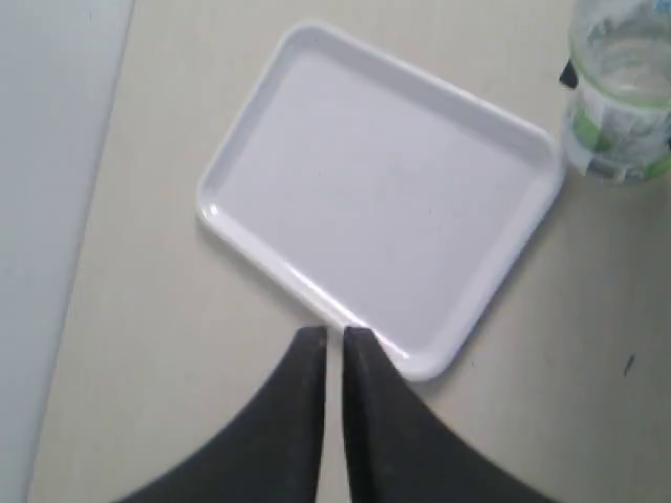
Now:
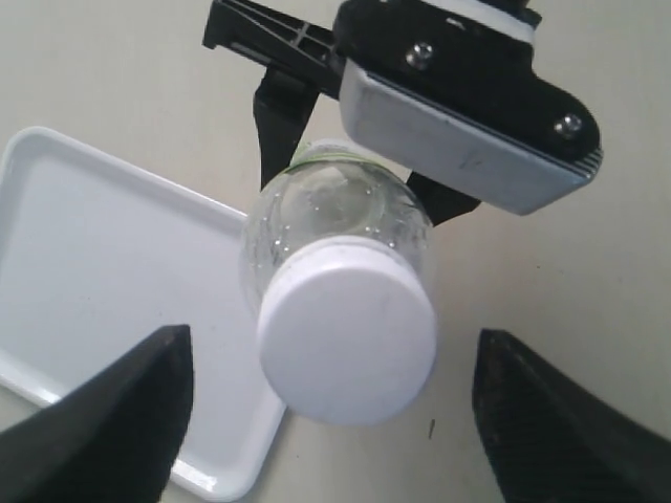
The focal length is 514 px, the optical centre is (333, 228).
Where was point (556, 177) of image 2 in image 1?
out of view
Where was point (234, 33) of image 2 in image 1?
out of view
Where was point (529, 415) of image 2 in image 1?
on the gripper
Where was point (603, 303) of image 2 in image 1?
out of view
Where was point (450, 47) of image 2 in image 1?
out of view
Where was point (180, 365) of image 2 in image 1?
on the gripper
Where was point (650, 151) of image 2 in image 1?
out of view
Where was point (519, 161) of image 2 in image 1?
out of view
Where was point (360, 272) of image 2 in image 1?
out of view
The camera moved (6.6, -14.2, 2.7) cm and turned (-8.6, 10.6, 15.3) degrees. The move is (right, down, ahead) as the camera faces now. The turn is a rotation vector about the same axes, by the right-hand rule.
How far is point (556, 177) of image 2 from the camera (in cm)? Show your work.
Same point in image 1: out of view, so can't triangulate
Estimated depth: about 14.3 cm
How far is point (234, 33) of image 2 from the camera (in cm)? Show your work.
Same point in image 1: out of view, so can't triangulate
Estimated depth: about 21.2 cm
